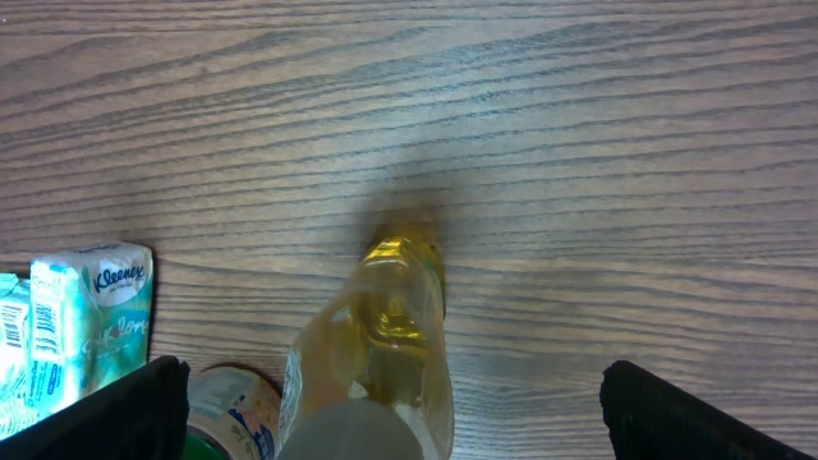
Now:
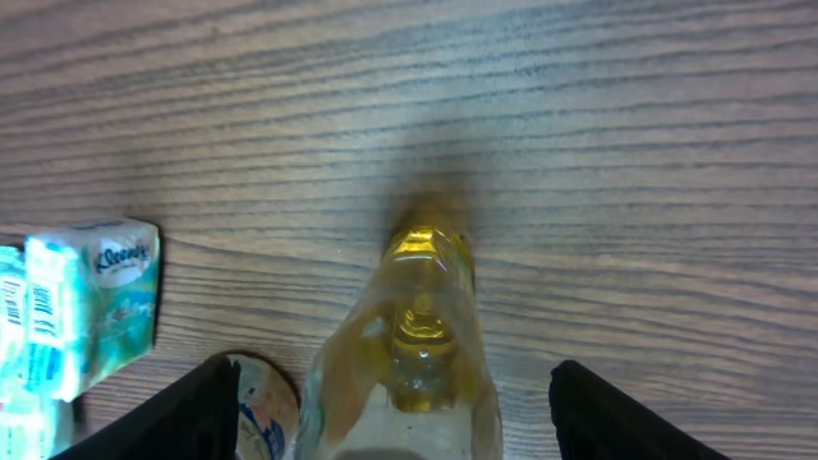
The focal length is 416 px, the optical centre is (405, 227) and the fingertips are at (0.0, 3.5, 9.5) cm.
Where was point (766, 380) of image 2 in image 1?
[713, 365]
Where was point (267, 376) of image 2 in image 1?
[257, 385]
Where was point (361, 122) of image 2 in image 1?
[337, 146]
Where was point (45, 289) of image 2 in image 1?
[48, 308]
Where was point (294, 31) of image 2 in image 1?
[275, 68]
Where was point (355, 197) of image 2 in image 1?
[334, 214]
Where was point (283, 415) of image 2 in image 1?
[272, 421]
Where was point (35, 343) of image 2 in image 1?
[37, 360]
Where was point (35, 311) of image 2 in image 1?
[37, 329]
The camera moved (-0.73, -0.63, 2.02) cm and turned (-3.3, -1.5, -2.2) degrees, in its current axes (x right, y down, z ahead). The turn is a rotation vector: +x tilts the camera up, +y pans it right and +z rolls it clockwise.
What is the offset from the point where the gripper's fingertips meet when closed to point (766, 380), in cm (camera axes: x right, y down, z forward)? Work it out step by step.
Same point in image 1: (713, 365)
Lens distortion: small
Without the rotation = (713, 365) rotated by (3.3, 1.5, 2.2) degrees = (719, 353)
Shift in x = 719 − 766 = -47 px
Pixels from centre = 719 − 405 = 314 px
Depth = (focal length × move right − pixels from centre × move ahead) / shift = (416 × (-0.73) − 314 × 2.02) / (-47) = (-303.68 − 634.28) / (-47) = -937.96 / (-47) = 20.0 cm
Right of the camera ≈ 17.6 cm
Down from the camera ≈ 7.4 cm
From the fingertips = (right, down, depth) − fingertips = (17.6, 7.4, 20.0) − (0.0, 3.5, 9.5) = (17.6, 3.9, 10.5) cm
Is that point where the fingertips would close? no
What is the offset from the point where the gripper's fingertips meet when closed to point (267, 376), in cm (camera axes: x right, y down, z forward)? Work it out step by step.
Same point in image 1: (257, 385)
Lens distortion: small
Without the rotation = (257, 385) rotated by (3.3, 1.5, 2.2) degrees = (267, 351)
Shift in y = 351 − 376 = -25 px
Pixels from centre = 351 − 227 = 124 px
Depth = (focal length × move down − pixels from centre × move ahead) / shift = (416 × (-0.63) − 124 × 2.02) / (-25) = (-262.08 − 250.48) / (-25) = -512.56 / (-25) = 20.5 cm
Right of the camera = (x − centre x) × depth / focal length = (267 − 405) × 20.5 / 416 = -6.8 cm
Down from the camera = (y − centre y) × depth / focal length = (376 − 227) × 20.5 / 416 = 7.3 cm
From the fingertips = (right, down, depth) − fingertips = (-6.8, 7.3, 20.5) − (0.0, 3.5, 9.5) = (-6.8, 3.8, 11.0) cm
Is that point where the fingertips would close? no
